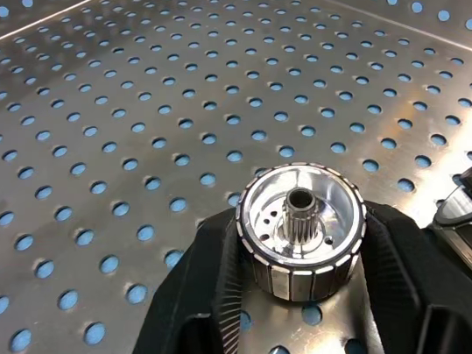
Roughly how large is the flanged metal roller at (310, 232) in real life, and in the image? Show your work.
Actual span ≈ 3.7 cm
Opposite edges: (239, 232), (364, 232)
Span in the image = 364 - 239 = 125 px
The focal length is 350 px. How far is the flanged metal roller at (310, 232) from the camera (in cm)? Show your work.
Distance from the camera = focal length · actual span / span in the image = 350 · 3.7 / 125 = 10.4 cm
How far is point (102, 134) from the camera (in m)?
0.158
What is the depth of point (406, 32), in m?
0.209
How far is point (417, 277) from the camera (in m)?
0.070
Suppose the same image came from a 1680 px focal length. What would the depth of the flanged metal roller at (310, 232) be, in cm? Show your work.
Distance from the camera = focal length · actual span / span in the image = 1680 · 3.7 / 125 = 49.7 cm
